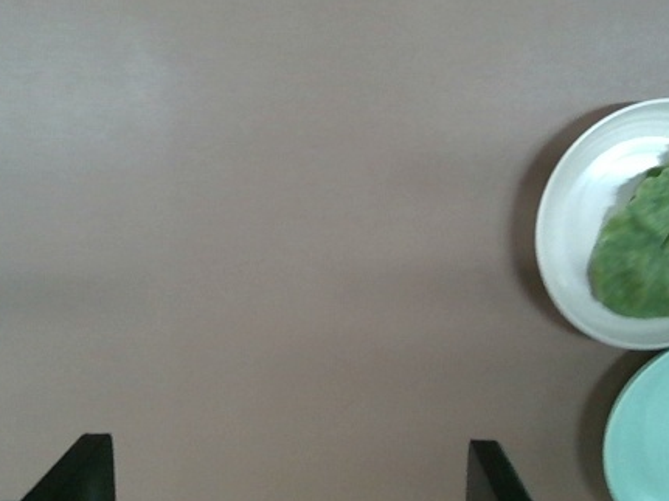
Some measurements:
### Should the hand be moved left or right to match up with the lettuce?
right

### camera image wise should i go up or down to be aiming at the beige plate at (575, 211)
up

### The beige plate: left or right of the hand?
right

### What is the remaining forward travel for the fingers to reach the lettuce?
32.0 centimeters

### gripper pushed 21 centimeters where it points... still short of the beige plate?
yes

